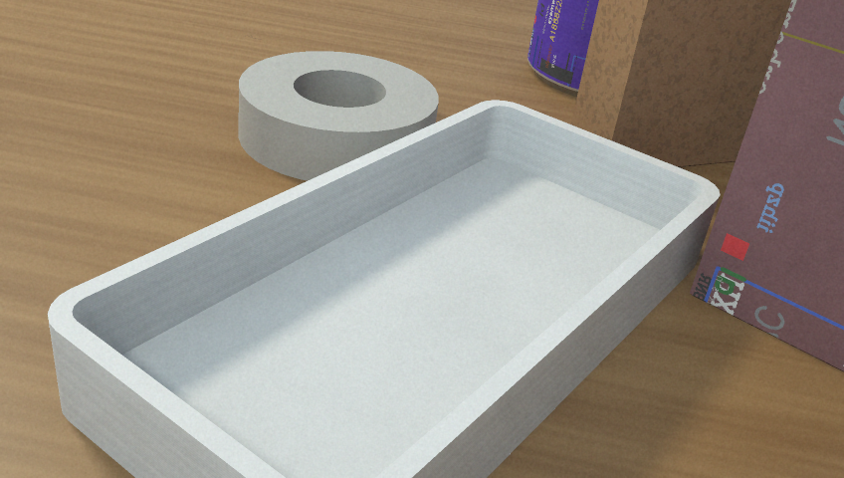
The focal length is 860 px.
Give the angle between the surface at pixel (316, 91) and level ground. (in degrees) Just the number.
90
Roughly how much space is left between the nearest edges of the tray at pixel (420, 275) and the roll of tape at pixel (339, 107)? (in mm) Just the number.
11
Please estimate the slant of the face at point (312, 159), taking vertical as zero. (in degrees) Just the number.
0
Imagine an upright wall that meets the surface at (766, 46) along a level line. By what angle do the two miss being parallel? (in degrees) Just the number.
0
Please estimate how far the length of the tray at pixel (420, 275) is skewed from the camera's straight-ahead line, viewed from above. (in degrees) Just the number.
33
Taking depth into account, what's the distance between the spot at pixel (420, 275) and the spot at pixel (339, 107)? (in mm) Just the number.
108
